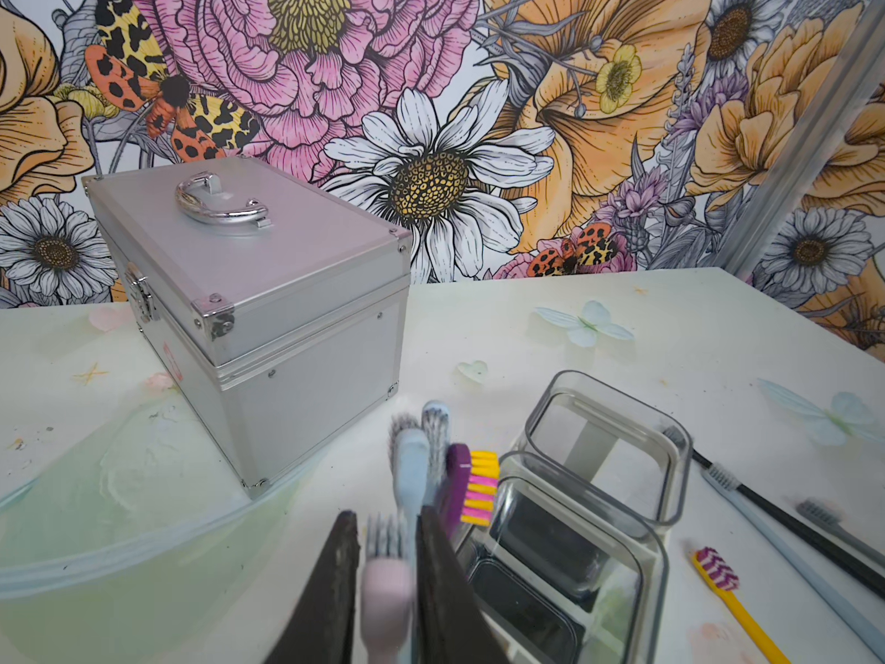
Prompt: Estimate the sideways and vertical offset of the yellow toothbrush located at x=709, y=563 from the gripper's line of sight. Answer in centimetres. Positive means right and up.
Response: (+21.6, -16.2)

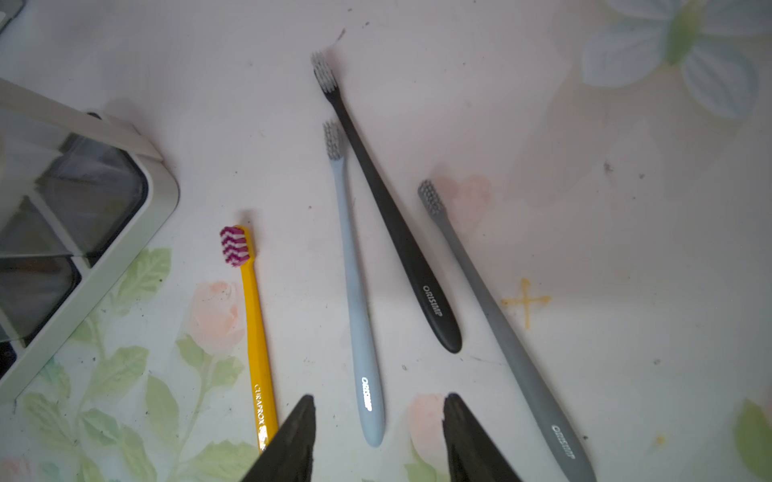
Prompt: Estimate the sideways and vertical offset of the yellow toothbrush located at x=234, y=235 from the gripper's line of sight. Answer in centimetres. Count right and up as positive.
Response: (-9.1, +2.2)

